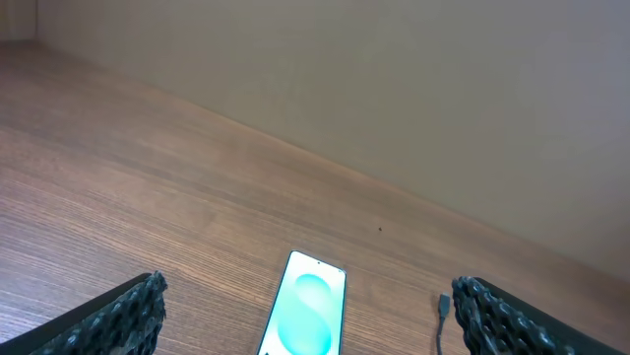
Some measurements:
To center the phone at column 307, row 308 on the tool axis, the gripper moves 1 cm left and 17 cm down.
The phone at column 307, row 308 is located 23 cm from the end effector's fingertips.
